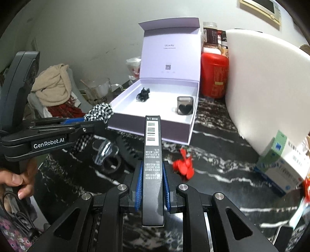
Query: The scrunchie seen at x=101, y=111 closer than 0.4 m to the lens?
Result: yes
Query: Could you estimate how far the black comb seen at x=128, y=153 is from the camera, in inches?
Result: ~9.2 in
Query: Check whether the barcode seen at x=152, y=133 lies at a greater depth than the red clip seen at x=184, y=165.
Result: no
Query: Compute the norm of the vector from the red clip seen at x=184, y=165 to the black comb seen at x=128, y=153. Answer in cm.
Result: ~11.2 cm
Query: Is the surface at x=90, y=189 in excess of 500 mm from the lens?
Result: no
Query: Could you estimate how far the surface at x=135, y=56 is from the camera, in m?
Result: ~0.598 m
